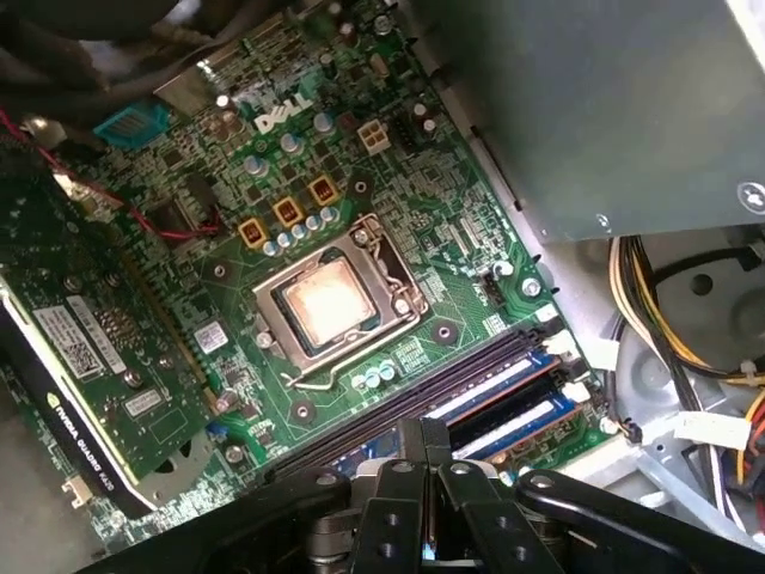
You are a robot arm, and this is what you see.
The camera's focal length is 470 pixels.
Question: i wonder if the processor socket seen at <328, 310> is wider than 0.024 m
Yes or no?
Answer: Yes

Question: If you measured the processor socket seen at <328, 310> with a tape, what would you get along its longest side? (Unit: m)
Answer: Somewhere around 0.073 m.

